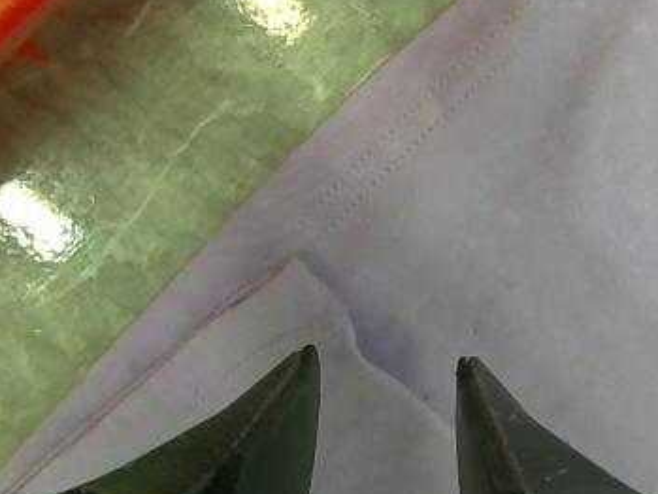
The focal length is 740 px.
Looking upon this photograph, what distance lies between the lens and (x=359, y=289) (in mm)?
187

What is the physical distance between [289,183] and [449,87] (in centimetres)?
4.6

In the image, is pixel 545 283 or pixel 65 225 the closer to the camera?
pixel 65 225

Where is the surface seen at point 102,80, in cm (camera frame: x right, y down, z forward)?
(-4.9, -3.6, 17.1)

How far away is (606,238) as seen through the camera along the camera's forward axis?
0.196 m

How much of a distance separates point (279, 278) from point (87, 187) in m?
0.048

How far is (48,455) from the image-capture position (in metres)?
0.184

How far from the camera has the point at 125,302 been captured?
0.181 metres

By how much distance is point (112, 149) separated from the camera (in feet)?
0.571

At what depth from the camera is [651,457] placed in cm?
21.3

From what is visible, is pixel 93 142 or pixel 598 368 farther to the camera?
pixel 598 368

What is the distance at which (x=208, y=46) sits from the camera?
0.172m

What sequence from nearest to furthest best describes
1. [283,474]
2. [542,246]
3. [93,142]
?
[283,474] < [93,142] < [542,246]

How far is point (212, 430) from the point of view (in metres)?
0.102

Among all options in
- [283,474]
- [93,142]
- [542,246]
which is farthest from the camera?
[542,246]

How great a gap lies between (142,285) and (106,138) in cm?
3.5

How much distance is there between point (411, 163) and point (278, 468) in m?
0.097

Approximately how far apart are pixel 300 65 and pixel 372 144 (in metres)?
0.025

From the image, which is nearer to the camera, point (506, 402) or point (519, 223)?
point (506, 402)

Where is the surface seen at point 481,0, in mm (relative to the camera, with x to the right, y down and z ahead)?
(37, -60, 178)

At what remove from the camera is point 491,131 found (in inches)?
7.30

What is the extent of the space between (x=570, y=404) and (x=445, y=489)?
4.3 centimetres

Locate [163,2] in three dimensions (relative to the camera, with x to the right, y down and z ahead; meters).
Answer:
(-0.036, -0.053, 0.169)
